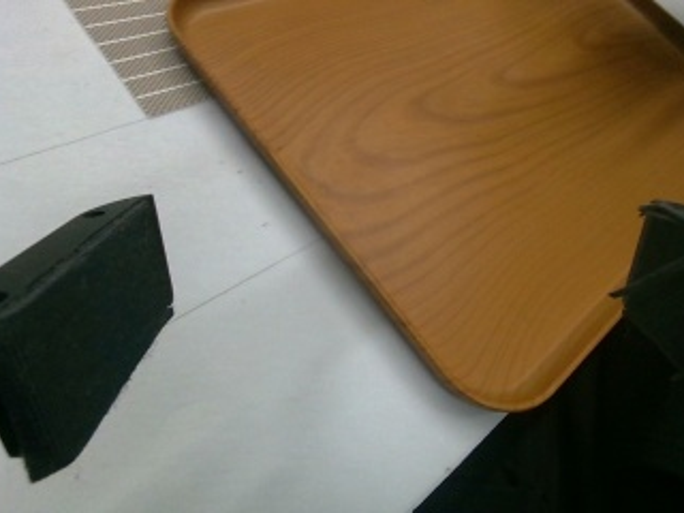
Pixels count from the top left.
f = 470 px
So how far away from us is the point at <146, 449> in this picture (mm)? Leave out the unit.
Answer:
154
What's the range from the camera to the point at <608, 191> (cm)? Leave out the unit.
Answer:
26.4
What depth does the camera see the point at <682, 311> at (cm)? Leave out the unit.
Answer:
7.2
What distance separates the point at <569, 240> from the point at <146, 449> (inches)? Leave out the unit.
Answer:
8.5
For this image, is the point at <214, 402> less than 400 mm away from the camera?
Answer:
yes
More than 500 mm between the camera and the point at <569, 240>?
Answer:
no
